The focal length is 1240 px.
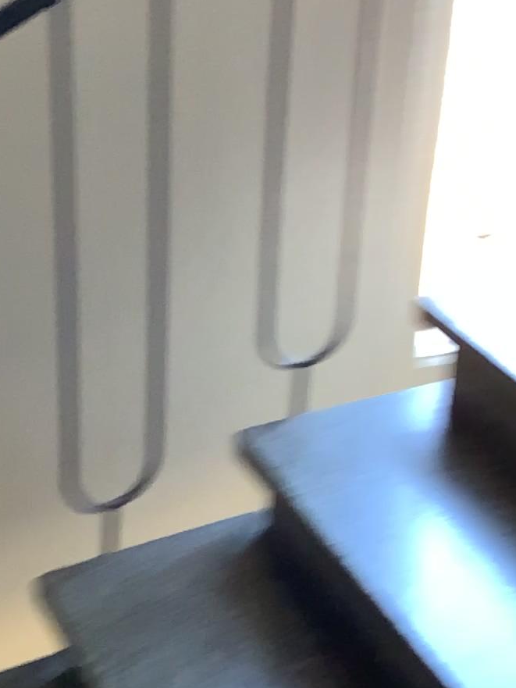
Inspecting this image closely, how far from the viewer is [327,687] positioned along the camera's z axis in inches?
67.5

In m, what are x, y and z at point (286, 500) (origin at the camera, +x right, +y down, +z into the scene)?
(0.04, 0.22, 1.80)

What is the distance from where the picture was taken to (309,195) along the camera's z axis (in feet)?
7.16

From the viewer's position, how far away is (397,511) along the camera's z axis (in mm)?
1777

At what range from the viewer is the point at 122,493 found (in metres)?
2.35

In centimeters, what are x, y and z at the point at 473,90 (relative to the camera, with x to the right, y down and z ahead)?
(34, -40, 199)

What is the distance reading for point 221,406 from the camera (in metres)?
2.33

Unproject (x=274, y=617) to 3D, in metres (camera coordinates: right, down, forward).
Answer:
(0.02, 0.38, 1.81)

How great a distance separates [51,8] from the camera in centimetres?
178

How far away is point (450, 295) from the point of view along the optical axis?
1.99 meters

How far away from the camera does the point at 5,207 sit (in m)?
1.96

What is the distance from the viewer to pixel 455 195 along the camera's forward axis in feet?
6.83
